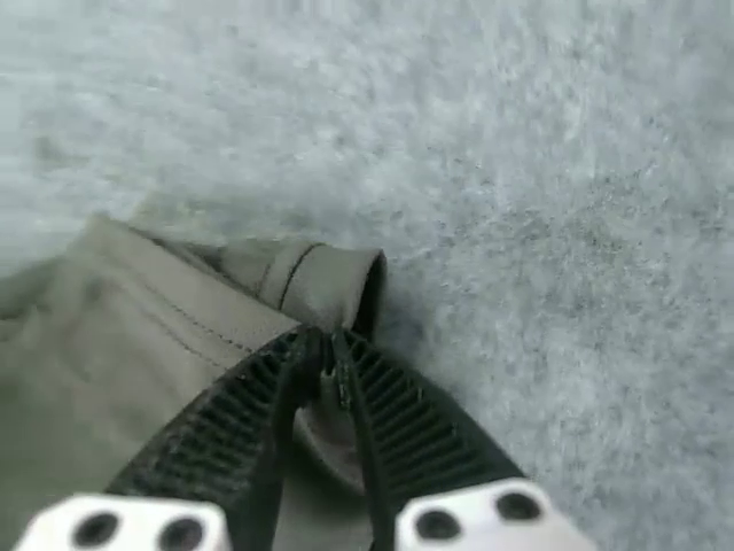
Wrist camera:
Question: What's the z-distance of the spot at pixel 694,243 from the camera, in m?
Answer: Maybe 0.169 m.

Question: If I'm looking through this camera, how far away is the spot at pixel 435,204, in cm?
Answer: I'd estimate 17.6 cm.

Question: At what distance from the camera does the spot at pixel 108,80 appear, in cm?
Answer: Depth: 18.0 cm.

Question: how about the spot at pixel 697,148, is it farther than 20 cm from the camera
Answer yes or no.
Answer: No.

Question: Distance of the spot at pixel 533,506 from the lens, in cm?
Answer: 7.7 cm or so.

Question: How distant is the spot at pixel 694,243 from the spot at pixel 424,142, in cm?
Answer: Estimated: 9.3 cm.

